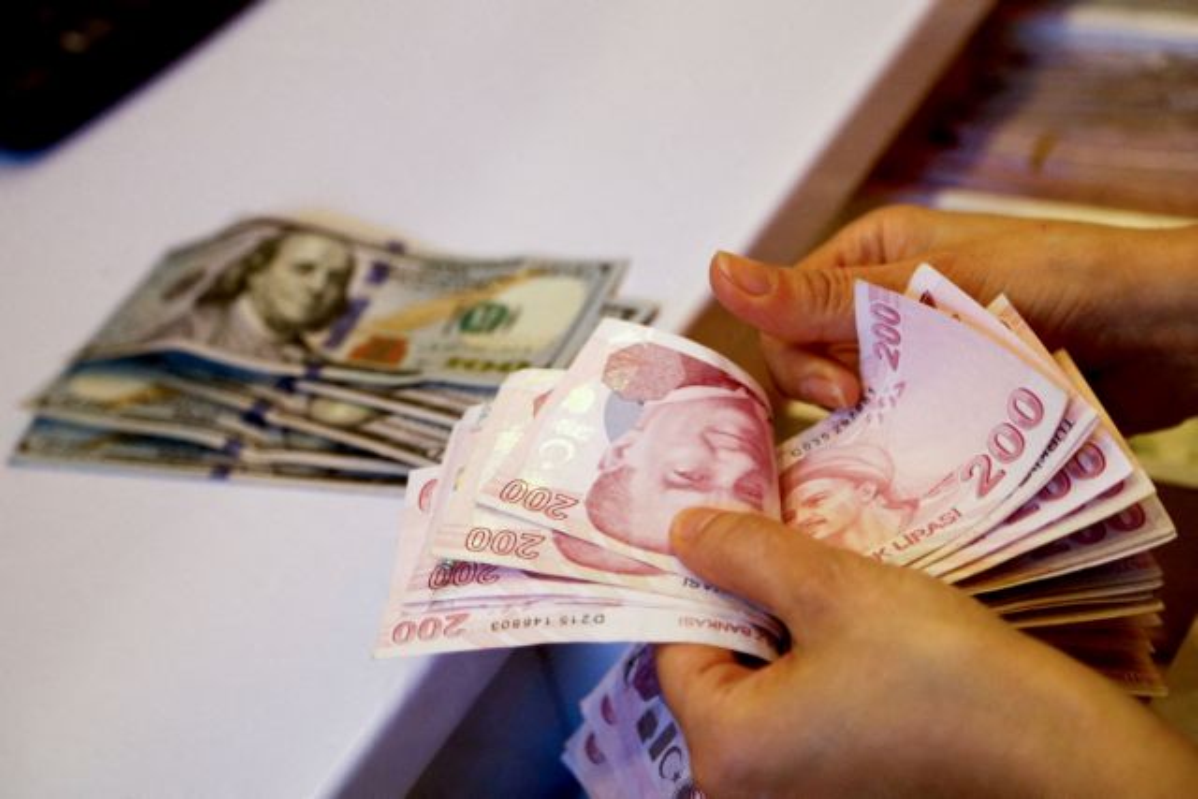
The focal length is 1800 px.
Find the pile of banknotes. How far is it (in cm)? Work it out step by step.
Pixel: (313, 354)
Edges: (32, 405), (650, 304)
Apparent size = √((650 − 32)² + (405 − 304)²) = 626 px
Real size ≈ 19.3 cm
Distance from the camera = focal length × real size ÷ apparent size = 1800 × 19.3 ÷ 626 = 55.5 cm
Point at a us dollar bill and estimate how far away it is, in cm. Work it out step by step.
Pixel: (358, 309)
Edges: (122, 305), (598, 313)
Apparent size = √((598 − 122)² + (313 − 305)²) = 476 px
Real size ≈ 15.1 cm
Distance from the camera = focal length × real size ÷ apparent size = 1800 × 15.1 ÷ 476 = 57.1 cm
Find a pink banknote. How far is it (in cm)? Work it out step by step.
Pixel: (532, 609)
Edges: (394, 575), (775, 650)
Apparent size = √((775 − 394)² + (650 − 575)²) = 388 px
Real size ≈ 9.2 cm
Distance from the camera = focal length × real size ÷ apparent size = 1800 × 9.2 ÷ 388 = 42.7 cm
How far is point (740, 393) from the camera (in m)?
0.467
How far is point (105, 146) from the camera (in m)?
0.712
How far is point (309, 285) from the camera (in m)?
0.584
